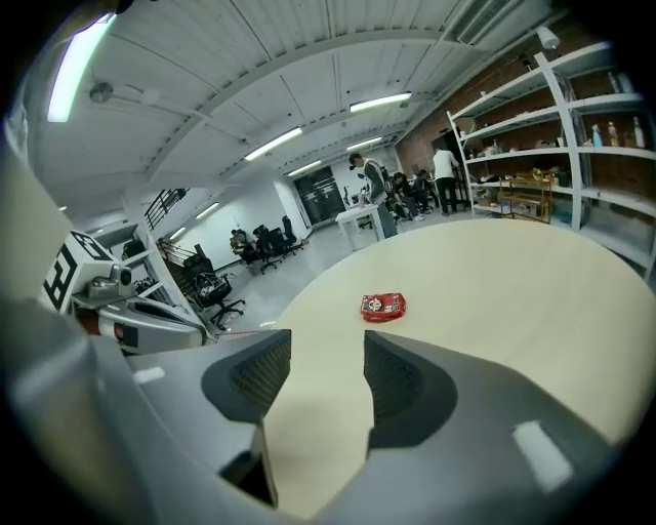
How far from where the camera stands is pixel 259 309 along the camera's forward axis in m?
2.11

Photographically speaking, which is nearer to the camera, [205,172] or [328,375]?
[328,375]

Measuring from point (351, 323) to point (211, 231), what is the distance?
6.26 meters

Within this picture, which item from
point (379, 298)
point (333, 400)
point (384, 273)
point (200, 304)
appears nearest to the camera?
point (333, 400)

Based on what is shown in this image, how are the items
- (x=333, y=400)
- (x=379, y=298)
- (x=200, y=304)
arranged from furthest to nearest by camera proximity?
(x=200, y=304)
(x=379, y=298)
(x=333, y=400)

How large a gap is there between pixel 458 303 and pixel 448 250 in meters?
0.24

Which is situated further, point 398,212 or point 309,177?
point 309,177

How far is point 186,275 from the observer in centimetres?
196.0

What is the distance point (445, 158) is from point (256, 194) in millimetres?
5235

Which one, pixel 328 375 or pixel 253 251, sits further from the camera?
pixel 253 251

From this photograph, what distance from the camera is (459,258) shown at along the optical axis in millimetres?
355

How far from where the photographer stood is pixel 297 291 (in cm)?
223.0

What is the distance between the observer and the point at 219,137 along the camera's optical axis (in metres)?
2.02

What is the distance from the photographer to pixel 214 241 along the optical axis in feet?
16.07

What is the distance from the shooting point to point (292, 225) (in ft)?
16.29

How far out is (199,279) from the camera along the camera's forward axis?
202.5 cm

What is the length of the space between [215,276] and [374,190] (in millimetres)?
2771

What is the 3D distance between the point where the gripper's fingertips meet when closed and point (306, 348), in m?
0.23

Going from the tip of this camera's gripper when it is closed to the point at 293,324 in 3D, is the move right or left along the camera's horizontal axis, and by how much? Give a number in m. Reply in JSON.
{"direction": "left", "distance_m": 0.084}

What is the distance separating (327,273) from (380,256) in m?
0.21

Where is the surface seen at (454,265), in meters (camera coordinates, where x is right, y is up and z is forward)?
(0.334, -0.023, 0.344)

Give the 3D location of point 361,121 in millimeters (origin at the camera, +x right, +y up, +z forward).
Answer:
(911, 3718, 3446)

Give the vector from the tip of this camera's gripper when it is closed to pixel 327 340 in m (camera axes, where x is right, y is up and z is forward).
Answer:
(0.005, -0.120, 0.187)

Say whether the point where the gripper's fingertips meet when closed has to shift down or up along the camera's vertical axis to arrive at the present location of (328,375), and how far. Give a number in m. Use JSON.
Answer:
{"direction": "down", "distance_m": 0.144}

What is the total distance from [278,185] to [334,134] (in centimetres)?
236.1

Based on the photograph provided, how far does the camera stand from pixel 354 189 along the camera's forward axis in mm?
5251

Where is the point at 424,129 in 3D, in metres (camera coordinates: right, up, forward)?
(2.884, 3.782, 3.420)
